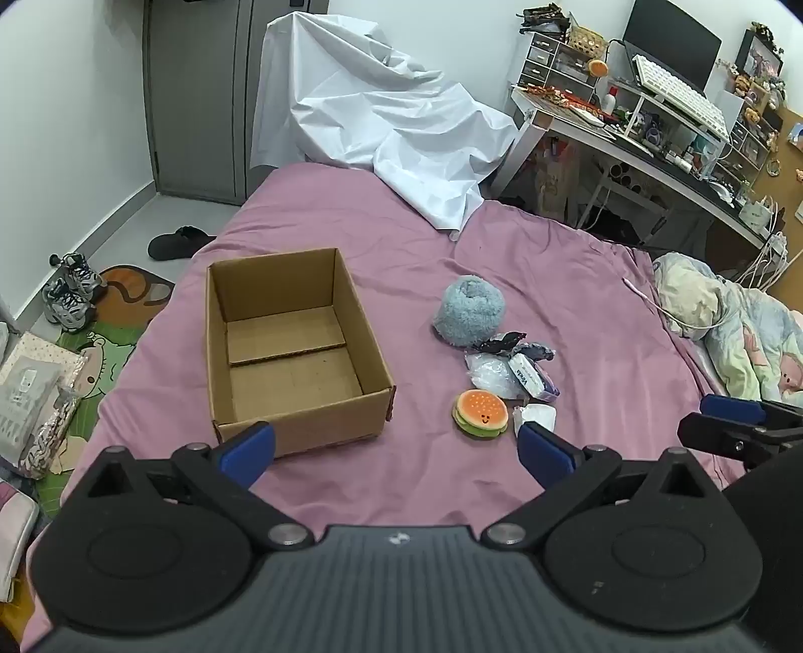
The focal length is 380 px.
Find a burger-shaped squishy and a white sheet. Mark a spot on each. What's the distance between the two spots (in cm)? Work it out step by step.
Burger-shaped squishy: at (479, 412), depth ~ 37.7 cm
White sheet: at (381, 116), depth ~ 80.7 cm
Difference across the image ~ 63.2 cm
Depth difference = 80.7 - 37.7 = 43.0 cm
Total distance = sqrt(difference across the image**2 + depth difference**2) = sqrt(63.2**2 + 43.0**2) = 76.4 cm
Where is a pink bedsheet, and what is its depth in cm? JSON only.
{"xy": [427, 261], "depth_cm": 57.4}
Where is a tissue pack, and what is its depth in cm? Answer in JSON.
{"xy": [531, 378], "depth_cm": 38.2}
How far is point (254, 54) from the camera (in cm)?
94.1
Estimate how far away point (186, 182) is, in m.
1.35
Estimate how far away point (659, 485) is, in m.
0.07
